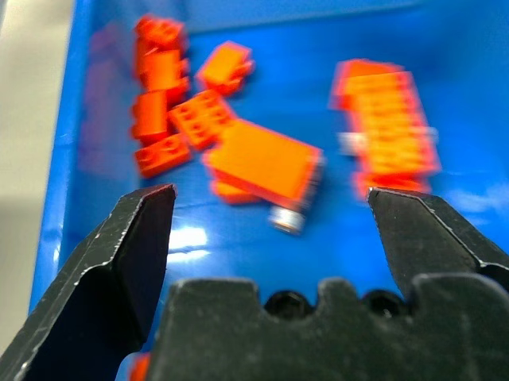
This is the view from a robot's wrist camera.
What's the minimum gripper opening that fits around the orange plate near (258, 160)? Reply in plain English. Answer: For the orange plate near (258, 160), the width is 1.3 inches.
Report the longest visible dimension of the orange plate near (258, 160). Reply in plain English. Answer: Lengthwise, the orange plate near (258, 160) comes in at around 1.9 inches.
